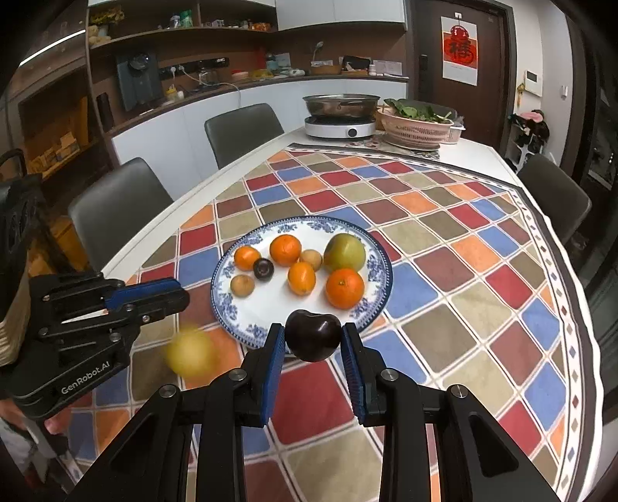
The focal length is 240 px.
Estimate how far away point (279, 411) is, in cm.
17.9
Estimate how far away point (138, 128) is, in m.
0.655
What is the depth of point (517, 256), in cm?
28.1
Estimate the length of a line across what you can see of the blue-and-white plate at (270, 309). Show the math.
Real size ≈ 21.6 cm
Edges: (210, 292), (390, 264)
Size in the image = √((390 - 210)² + (292 - 264)²) = 182 px
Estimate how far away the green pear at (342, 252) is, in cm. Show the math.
Real size ≈ 4.6 cm
Edges: (324, 252), (365, 252)
Size in the image = 365 - 324 = 41 px
Distance = focal length · real size / size in the image = 240 · 4.6 / 41 = 26.9 cm
